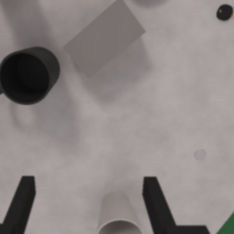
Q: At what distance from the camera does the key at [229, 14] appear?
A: About 41.0 centimetres
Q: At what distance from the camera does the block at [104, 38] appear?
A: About 35.6 centimetres
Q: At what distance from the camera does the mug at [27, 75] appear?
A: About 40.9 centimetres
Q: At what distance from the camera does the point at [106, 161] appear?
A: About 46.7 centimetres
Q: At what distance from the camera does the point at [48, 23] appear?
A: About 39.3 centimetres
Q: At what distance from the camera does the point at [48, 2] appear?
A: About 38.5 centimetres
